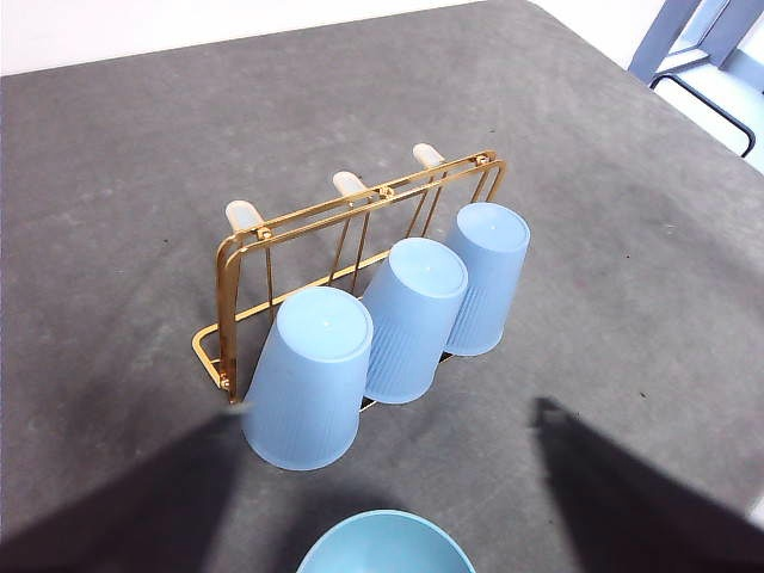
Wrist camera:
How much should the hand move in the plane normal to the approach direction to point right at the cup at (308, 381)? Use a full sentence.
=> The in-plane displacement from the gripper axis to the cup at (308, 381) amounts to 4.8 cm left and 8.7 cm down.
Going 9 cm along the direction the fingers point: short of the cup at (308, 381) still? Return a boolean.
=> true
